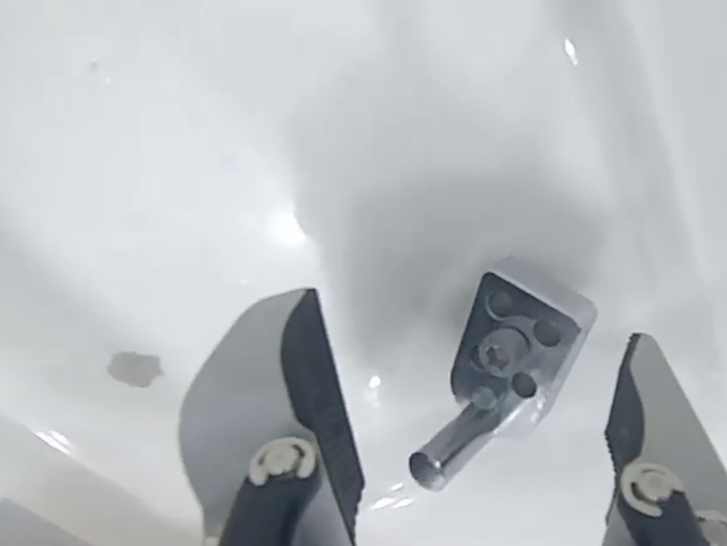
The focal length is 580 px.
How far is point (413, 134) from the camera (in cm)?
10.6
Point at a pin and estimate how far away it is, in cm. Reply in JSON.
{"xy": [505, 375], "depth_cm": 12.5}
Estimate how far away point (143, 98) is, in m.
0.098
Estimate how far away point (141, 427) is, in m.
0.147
